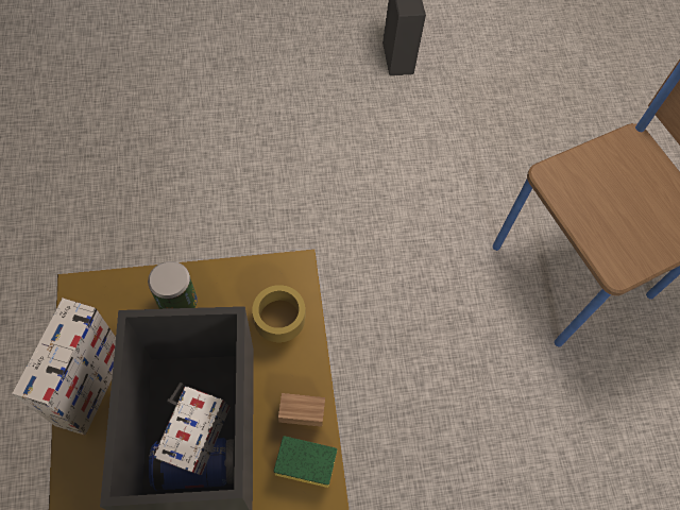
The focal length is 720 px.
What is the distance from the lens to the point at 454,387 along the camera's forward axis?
2.192m

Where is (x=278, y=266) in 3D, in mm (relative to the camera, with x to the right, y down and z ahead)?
(-123, 23, 1465)

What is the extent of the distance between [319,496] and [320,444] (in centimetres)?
9.0

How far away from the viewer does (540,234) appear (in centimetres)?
244.2

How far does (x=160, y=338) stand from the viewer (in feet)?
4.155

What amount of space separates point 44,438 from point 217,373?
98.6 centimetres

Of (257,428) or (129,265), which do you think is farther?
(129,265)

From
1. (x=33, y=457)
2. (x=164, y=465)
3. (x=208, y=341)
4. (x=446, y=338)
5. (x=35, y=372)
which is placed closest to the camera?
(x=35, y=372)

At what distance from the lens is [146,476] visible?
1.273m

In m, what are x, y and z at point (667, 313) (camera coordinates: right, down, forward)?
(1.086, 0.196, 2.330)

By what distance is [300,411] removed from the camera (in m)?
1.298

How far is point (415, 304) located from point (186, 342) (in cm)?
113.9

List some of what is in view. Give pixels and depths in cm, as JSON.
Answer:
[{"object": "can", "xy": [172, 286], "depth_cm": 131.7}, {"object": "sponge", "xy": [305, 461], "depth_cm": 126.6}, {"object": "block", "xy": [301, 409], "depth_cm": 130.0}]

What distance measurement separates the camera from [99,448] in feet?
4.244

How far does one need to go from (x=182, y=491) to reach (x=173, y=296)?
338 mm

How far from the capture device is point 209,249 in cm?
236.3

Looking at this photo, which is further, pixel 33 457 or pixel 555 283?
pixel 555 283

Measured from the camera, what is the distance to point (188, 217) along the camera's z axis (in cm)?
241.1
